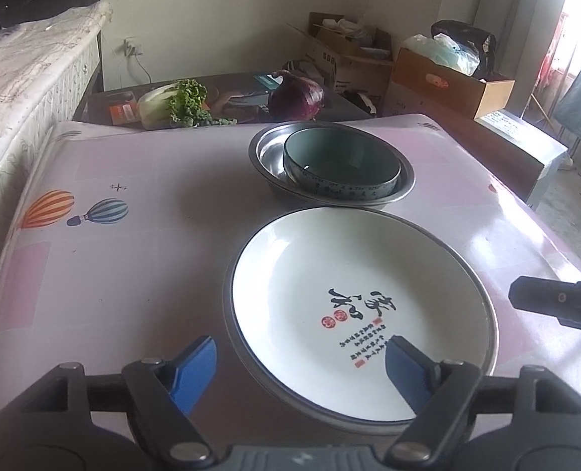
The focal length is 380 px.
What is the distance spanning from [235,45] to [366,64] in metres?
0.668

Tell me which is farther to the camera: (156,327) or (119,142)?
(119,142)

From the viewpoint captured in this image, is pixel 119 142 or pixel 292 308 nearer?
pixel 292 308

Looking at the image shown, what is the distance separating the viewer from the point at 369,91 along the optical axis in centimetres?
167.4

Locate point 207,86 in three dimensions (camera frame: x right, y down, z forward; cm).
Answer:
(-18.8, -33.7, 78.4)

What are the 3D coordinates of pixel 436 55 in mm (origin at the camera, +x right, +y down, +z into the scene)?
(424, -537, 951)

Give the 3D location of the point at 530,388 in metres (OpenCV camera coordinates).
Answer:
(0.058, 0.036, 0.071)

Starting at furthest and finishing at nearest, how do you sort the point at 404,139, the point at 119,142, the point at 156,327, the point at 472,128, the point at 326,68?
1. the point at 326,68
2. the point at 472,128
3. the point at 404,139
4. the point at 119,142
5. the point at 156,327

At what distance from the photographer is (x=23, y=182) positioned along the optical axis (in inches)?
21.30

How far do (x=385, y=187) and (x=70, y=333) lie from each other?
0.943ft

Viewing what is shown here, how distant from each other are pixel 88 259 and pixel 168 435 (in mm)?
275

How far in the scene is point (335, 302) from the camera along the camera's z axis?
27.3 centimetres

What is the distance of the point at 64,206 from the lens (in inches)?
13.45

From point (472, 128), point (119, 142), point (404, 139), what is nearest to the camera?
point (119, 142)

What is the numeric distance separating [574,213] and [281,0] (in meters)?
1.845

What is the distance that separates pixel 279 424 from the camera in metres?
0.209

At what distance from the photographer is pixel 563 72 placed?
1927mm

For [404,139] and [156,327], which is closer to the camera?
[156,327]

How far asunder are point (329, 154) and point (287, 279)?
17.0 centimetres

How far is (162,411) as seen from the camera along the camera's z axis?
0.231 feet

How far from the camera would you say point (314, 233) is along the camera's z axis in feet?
0.995

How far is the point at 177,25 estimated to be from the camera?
1544 millimetres

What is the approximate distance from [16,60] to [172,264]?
32.37 inches
